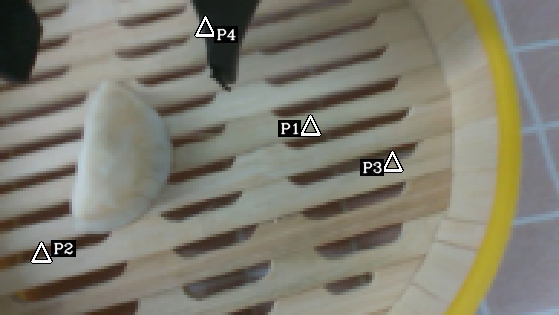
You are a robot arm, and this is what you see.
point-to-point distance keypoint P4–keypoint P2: 130 mm
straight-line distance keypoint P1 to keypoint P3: 39 mm
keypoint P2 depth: 163 mm
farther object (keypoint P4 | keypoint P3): keypoint P3
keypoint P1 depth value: 172 mm
